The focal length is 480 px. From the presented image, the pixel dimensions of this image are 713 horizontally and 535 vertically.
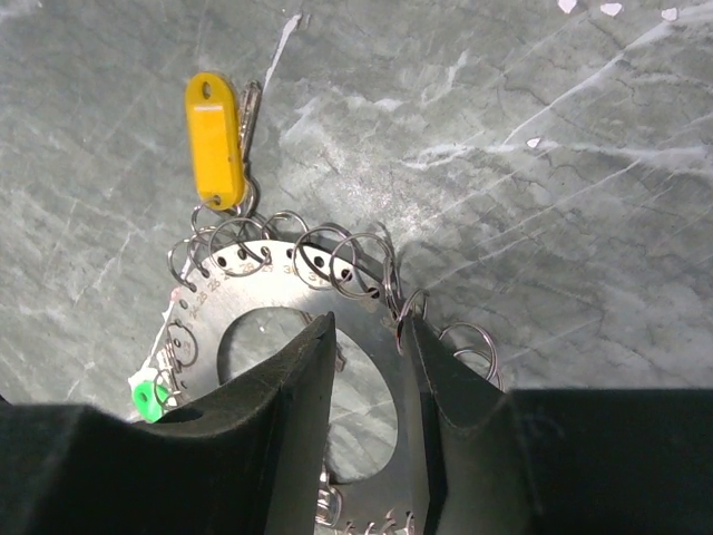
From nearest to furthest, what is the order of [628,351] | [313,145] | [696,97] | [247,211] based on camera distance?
[696,97] → [628,351] → [313,145] → [247,211]

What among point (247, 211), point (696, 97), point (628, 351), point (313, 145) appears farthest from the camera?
point (247, 211)

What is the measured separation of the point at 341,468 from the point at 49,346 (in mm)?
190

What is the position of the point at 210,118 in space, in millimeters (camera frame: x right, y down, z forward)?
(-52, -53, 176)

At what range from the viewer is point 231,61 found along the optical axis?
6.68 inches

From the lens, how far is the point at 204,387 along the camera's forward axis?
229 millimetres

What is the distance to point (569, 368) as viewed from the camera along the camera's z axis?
151 mm

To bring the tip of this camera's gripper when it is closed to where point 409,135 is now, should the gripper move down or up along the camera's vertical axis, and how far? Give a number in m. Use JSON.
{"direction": "up", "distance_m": 0.059}

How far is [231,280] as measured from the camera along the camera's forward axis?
0.651 feet

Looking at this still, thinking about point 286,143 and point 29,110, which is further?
point 29,110

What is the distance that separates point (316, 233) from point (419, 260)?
0.040 metres

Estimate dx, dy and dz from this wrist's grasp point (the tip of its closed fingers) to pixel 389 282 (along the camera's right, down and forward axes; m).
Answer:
(0.007, -0.013, 0.020)

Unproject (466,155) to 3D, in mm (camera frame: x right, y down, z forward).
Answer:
(33, -34, 144)

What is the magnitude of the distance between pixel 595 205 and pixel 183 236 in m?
0.160

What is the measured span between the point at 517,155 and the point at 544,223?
2.2cm

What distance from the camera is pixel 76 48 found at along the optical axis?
0.200 meters

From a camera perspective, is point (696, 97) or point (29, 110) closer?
point (696, 97)

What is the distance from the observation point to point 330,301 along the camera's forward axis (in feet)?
0.602

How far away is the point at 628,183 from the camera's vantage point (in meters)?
0.126

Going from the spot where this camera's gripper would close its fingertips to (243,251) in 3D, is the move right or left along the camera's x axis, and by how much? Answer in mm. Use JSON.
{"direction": "left", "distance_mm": 48}

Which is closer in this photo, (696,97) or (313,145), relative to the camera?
(696,97)

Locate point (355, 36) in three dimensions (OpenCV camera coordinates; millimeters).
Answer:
(0, -70, 147)

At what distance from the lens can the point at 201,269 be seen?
202 millimetres

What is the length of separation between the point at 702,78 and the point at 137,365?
0.262 m

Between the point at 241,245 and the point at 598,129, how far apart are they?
5.15 inches

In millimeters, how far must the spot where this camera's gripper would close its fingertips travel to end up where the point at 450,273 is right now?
33

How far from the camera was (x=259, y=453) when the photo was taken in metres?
0.064
